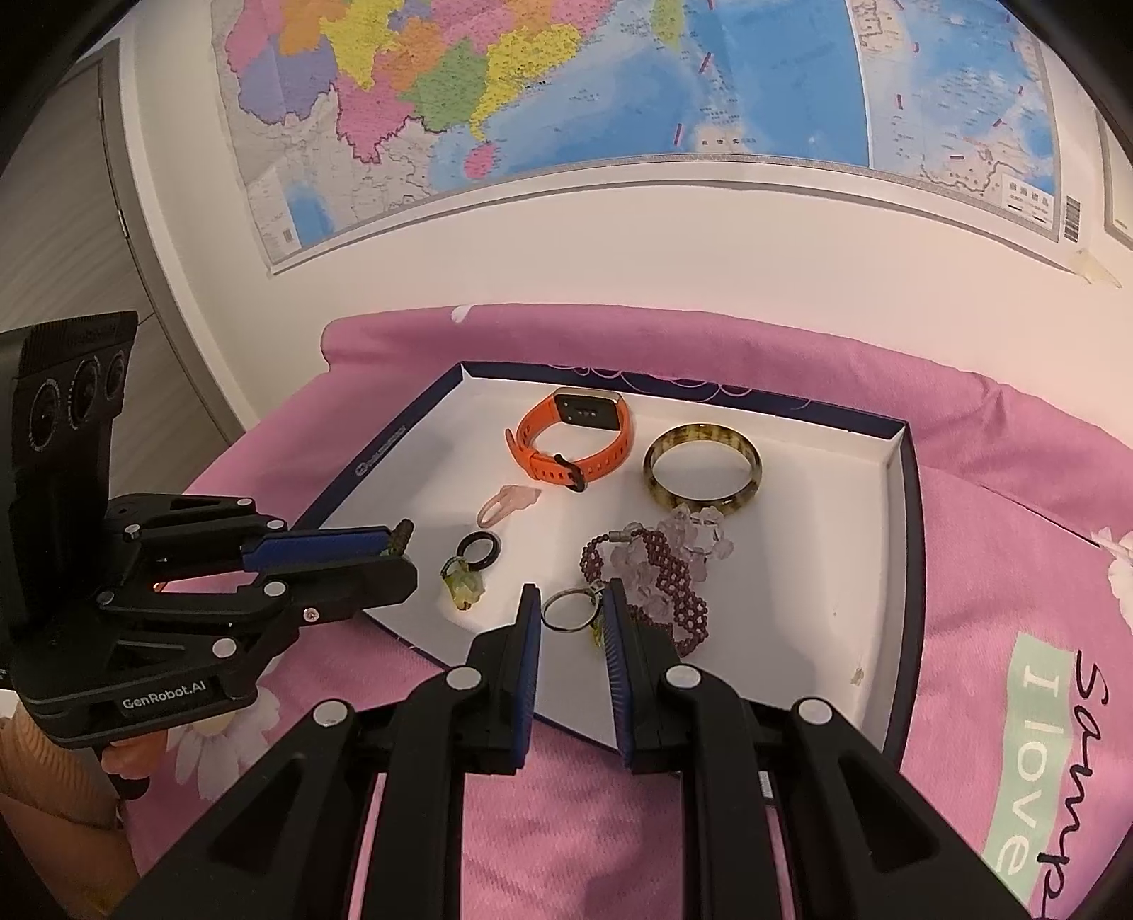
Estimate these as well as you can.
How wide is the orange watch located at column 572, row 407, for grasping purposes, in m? roughly 0.067 m
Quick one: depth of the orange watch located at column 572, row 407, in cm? 25.7 cm.
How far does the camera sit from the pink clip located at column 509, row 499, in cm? The camera is 22.5 cm from the pink clip located at column 509, row 499.
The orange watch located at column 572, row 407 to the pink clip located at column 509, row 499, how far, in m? Looks like 0.071 m.
